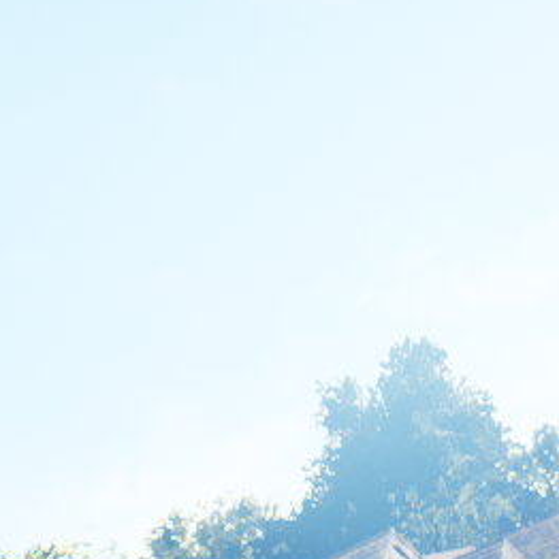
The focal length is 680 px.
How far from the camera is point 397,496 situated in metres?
71.7

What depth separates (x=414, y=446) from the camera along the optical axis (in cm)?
7178

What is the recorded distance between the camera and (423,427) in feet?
237

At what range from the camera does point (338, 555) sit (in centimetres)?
2321

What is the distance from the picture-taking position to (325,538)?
79719 millimetres
